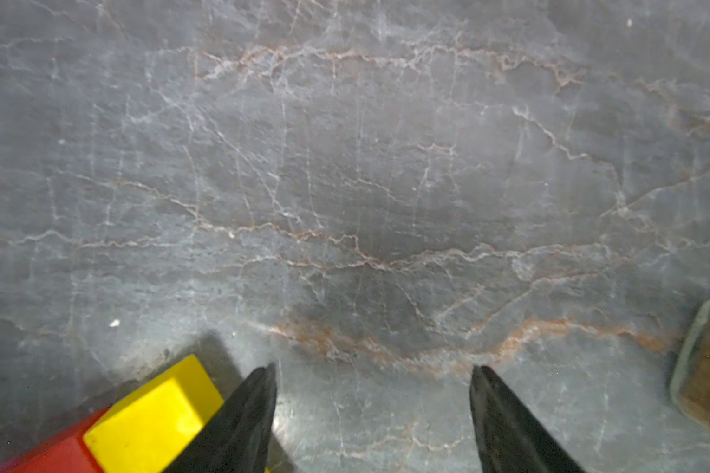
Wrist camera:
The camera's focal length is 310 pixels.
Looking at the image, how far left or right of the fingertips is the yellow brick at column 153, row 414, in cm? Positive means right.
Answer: -6.6
